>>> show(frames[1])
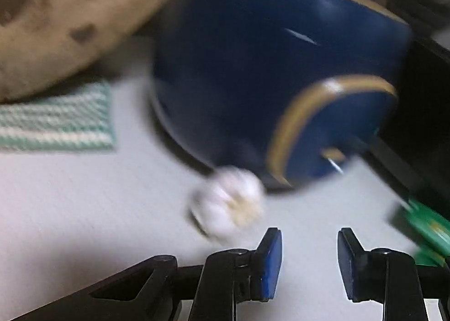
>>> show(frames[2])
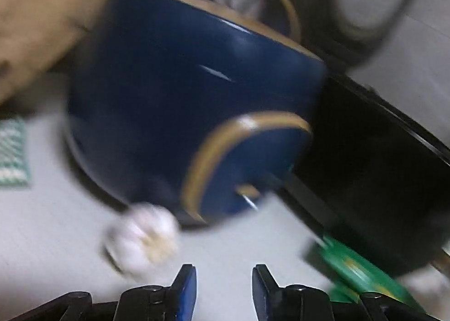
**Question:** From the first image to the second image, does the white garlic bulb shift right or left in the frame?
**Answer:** Left

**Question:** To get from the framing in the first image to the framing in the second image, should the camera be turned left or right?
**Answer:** Right

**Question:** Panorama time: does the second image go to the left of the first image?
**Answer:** No

